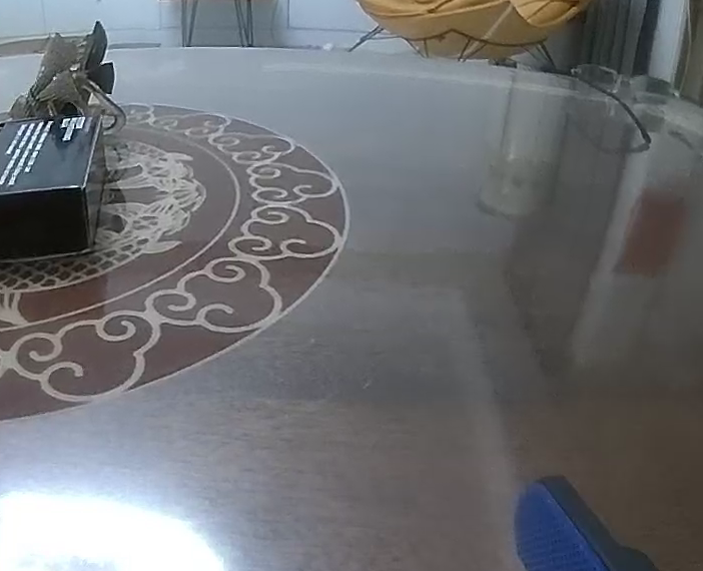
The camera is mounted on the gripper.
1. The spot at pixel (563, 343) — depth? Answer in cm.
approx. 25.4 centimeters
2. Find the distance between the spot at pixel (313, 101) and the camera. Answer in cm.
approx. 47.4 centimeters
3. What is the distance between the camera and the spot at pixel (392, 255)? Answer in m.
approx. 0.294 meters
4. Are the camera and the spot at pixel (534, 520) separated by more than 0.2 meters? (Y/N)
N
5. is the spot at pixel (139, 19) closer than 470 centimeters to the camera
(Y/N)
Y
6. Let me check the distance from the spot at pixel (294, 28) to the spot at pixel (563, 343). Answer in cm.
approx. 283.3 centimeters
